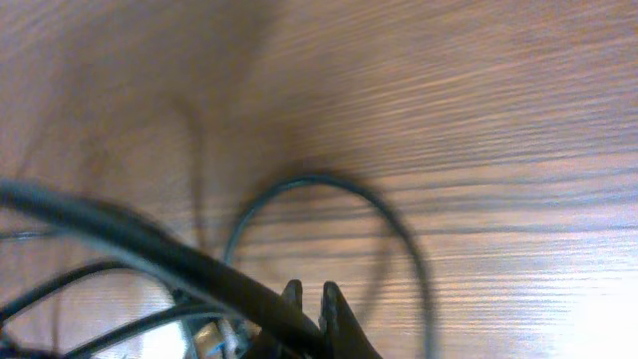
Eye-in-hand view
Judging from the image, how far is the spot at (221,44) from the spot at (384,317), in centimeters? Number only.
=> 16.8
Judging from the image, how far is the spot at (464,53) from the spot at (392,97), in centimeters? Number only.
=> 3.5
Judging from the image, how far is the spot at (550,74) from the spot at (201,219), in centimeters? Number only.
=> 18.5
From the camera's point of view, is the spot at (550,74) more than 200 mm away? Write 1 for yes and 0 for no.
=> 0
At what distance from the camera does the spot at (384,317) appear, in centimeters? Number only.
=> 15.5
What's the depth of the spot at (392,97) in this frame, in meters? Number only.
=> 0.149
